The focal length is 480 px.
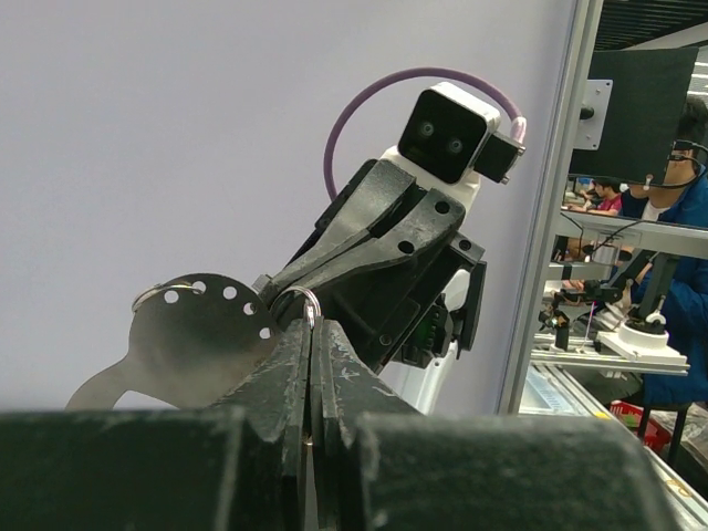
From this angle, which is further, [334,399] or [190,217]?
[190,217]

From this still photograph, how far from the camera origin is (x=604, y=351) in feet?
4.398

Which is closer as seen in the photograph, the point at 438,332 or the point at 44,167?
the point at 438,332

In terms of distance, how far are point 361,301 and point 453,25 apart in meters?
0.604

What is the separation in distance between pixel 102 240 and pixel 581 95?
0.758 meters

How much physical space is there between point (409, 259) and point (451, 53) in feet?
1.912

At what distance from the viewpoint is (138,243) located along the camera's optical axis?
28.84 inches

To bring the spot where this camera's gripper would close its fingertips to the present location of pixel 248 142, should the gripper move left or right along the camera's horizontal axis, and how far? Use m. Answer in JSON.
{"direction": "left", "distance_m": 0.148}

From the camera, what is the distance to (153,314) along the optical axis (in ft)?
0.500

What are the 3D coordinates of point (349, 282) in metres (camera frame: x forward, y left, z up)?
(0.206, 0.003, -0.007)

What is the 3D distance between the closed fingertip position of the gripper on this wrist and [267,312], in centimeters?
1.8

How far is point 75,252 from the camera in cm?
73.0

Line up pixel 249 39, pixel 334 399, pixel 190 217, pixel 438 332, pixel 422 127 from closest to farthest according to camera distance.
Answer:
pixel 334 399 < pixel 422 127 < pixel 438 332 < pixel 249 39 < pixel 190 217

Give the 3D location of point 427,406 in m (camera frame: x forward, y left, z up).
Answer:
(0.557, -0.084, -0.164)

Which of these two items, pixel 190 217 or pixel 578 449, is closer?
pixel 578 449

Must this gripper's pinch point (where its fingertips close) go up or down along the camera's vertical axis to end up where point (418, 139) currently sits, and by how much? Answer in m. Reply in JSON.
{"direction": "up", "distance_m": 0.087}

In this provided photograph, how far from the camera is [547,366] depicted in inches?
48.39

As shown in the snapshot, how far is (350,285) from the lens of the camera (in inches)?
8.22

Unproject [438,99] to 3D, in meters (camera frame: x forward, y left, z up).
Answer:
(0.244, -0.042, 0.084)

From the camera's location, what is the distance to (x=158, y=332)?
0.153 metres

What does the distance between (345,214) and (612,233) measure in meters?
0.863

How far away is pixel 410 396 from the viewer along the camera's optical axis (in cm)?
55.0

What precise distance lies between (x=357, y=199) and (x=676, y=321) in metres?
1.383

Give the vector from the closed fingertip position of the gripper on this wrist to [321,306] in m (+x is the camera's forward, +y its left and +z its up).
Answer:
(0.041, 0.002, 0.004)

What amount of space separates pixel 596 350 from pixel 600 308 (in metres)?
0.141

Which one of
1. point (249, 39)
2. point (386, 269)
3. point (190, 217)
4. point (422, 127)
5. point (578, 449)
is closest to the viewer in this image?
point (578, 449)

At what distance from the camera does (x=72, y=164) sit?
69.9 cm
